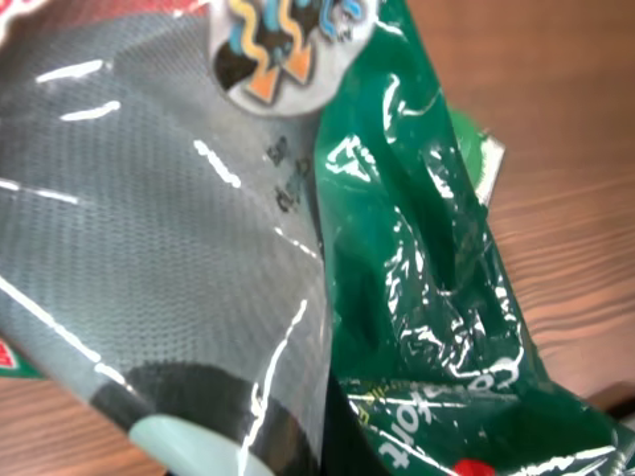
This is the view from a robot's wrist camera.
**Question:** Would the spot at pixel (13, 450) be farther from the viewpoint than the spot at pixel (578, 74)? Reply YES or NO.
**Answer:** NO

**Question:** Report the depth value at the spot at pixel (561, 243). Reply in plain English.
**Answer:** About 17.3 in from the camera.

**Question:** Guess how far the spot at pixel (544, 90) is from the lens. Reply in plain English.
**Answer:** Maybe 17.3 in.

